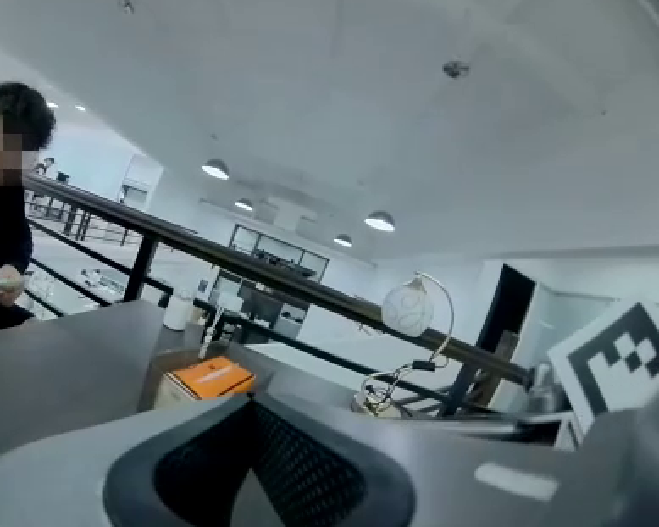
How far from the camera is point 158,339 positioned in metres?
0.506

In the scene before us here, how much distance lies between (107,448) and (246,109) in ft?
14.799

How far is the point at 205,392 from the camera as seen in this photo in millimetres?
306

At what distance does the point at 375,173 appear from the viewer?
4489 mm

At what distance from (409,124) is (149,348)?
384.7 centimetres

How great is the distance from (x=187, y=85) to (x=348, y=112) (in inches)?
96.28

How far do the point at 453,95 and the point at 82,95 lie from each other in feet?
14.802

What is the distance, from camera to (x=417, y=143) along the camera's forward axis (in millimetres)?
3599

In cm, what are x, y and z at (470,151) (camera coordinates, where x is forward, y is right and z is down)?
(340.4, 199.2, -150.3)

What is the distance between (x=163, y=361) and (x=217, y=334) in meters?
0.294

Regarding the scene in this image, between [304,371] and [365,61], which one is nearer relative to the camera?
[304,371]

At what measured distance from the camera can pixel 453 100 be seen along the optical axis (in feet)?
9.122

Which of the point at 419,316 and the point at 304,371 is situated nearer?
the point at 419,316

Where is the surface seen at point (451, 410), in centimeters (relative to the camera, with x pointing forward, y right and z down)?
(98.1, 52.9, 58.7)

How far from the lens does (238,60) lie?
2712 millimetres

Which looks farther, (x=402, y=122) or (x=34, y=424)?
(x=402, y=122)

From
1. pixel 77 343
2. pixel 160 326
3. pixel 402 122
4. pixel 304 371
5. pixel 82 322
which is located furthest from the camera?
pixel 402 122

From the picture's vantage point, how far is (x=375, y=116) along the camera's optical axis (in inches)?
132.23

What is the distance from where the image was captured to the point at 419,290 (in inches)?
25.85

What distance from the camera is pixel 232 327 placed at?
0.622 meters

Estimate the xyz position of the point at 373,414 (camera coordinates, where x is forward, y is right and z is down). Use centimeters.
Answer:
(63.1, 13.1, 38.8)

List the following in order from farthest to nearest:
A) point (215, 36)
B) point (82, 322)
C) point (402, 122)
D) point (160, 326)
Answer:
point (402, 122) → point (215, 36) → point (160, 326) → point (82, 322)

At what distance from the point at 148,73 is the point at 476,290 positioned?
5587 millimetres
